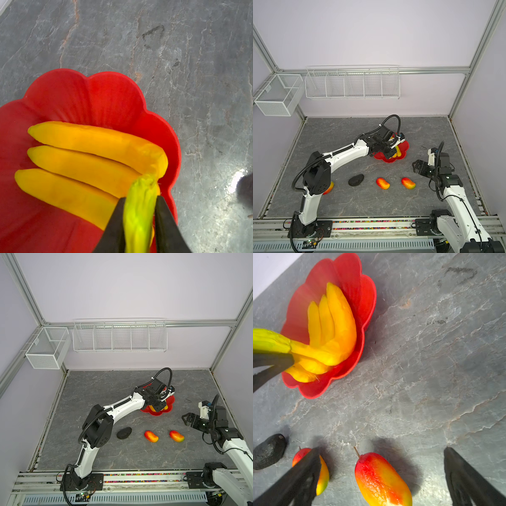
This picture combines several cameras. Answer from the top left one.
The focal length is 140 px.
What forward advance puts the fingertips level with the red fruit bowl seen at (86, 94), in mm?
About 131mm.
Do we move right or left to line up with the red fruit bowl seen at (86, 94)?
Left.
